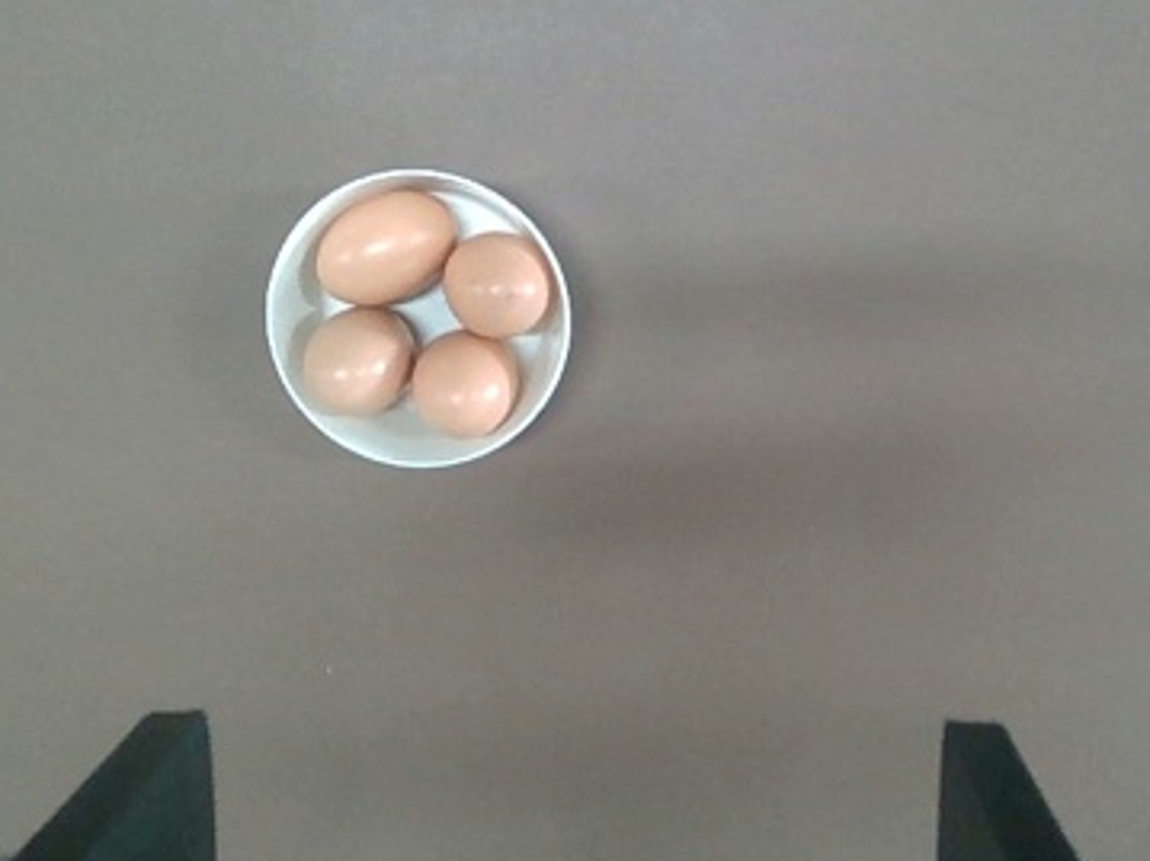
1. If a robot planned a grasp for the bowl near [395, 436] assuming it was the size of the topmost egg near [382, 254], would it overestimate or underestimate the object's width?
underestimate
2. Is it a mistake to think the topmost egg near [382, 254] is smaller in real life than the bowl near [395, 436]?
no
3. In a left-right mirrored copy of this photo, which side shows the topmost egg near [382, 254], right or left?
right
